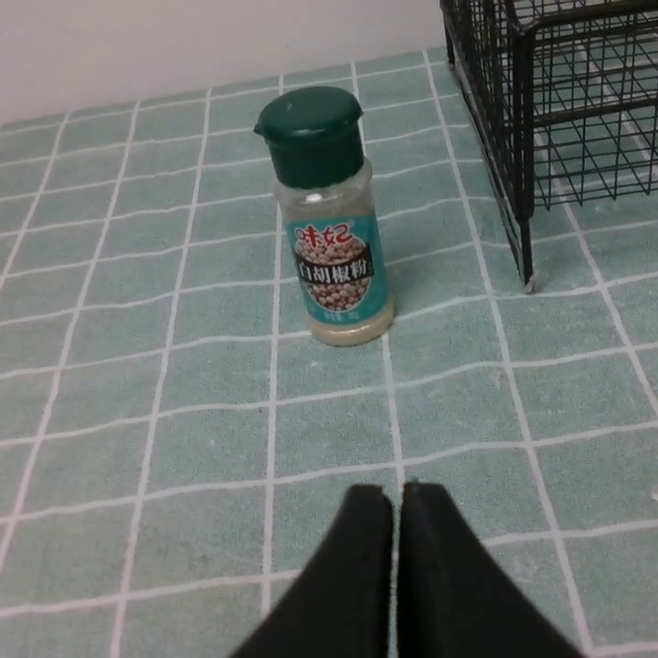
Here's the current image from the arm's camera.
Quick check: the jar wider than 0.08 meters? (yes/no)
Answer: no
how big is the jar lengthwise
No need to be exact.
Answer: Roughly 0.10 meters.
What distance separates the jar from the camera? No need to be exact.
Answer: Roughly 0.28 meters from the viewpoint.
